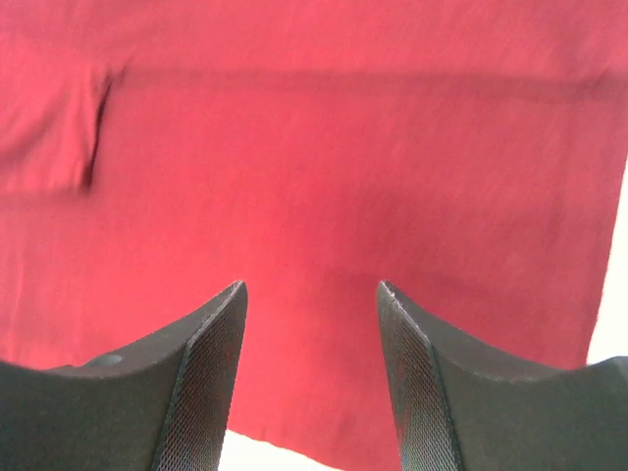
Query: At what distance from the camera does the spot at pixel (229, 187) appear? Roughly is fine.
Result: roughly 11 inches
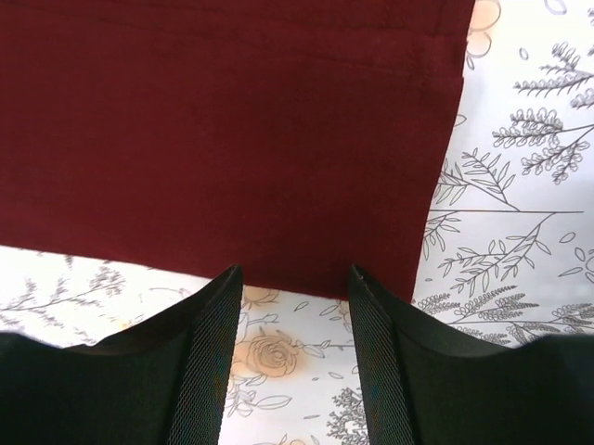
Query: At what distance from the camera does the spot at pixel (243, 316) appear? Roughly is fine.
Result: roughly 7 inches
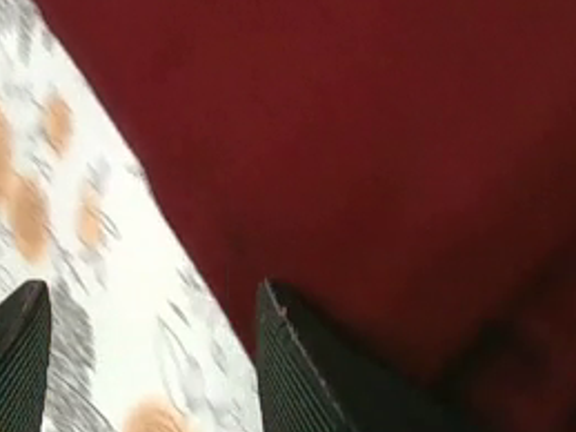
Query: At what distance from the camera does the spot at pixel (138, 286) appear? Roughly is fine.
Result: roughly 10 inches
